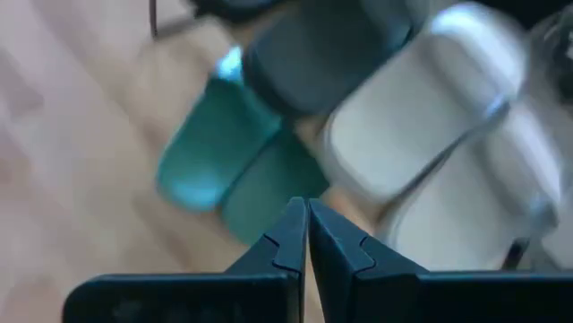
[request] Which is farther from the spot the photo was taken from, the point at column 30, row 295 or the point at column 173, row 28?
[A] the point at column 30, row 295 [B] the point at column 173, row 28
[reply] B
[request] What's the range from the camera to the point at column 149, row 272?
[A] 0.297 m [B] 0.165 m
[reply] A
[request] How far does the camera sit from the point at column 322, row 97?
[A] 0.393 m [B] 0.227 m
[reply] B
